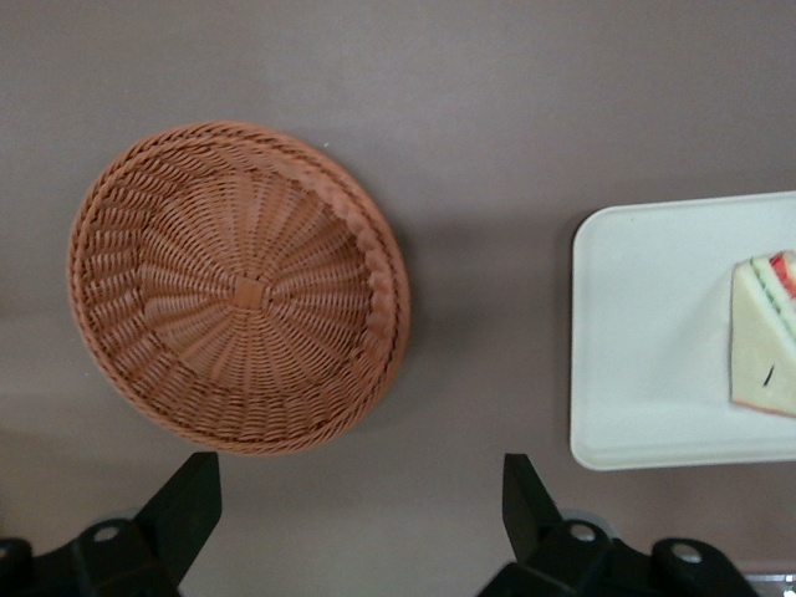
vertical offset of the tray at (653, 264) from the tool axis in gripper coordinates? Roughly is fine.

Shift 4 cm up.

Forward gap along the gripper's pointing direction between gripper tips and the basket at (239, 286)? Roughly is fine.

29 cm in the pointing direction.

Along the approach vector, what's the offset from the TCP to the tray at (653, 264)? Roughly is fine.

Around 28 cm forward.

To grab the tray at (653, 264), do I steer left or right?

That's right.

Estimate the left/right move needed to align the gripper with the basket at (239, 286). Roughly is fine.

That's 14 cm left.

